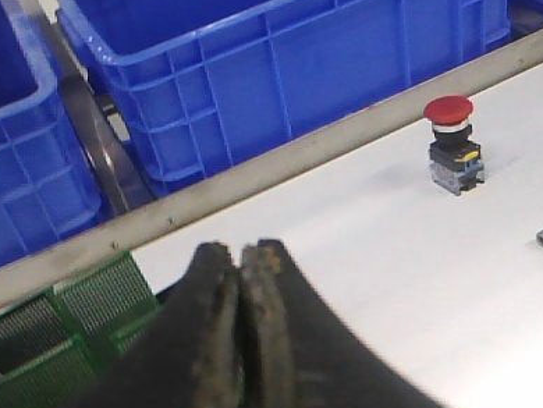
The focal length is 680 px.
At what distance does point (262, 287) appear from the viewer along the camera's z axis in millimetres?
98

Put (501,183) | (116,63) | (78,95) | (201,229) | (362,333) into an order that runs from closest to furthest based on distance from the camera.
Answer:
1. (362,333)
2. (116,63)
3. (501,183)
4. (201,229)
5. (78,95)

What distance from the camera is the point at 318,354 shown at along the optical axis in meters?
0.080

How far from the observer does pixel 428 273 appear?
523 mm

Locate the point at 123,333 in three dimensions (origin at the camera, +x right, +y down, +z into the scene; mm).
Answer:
(-84, 73, 396)

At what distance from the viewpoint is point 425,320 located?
1.597 ft

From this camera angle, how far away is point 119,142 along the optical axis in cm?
69.8

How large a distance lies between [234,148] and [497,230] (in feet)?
0.783

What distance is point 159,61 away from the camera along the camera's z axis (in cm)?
54.8

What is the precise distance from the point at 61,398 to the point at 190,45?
287mm

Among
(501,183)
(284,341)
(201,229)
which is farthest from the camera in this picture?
(201,229)

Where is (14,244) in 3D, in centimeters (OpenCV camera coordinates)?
(-22.0, 3.5, 58.7)

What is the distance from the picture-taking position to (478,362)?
45.0cm

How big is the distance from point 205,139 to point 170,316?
0.537 m

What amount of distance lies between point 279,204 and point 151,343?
0.555 metres

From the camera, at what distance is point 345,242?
0.571 m

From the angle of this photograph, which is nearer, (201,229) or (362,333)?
(362,333)

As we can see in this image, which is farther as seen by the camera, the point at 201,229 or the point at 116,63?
the point at 201,229

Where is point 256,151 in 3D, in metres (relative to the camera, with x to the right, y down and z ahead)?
(-0.014, -0.050, 0.653)

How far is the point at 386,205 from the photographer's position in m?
0.599

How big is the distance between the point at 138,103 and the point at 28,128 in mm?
91

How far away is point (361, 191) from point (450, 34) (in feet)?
0.634

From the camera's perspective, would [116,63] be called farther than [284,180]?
No
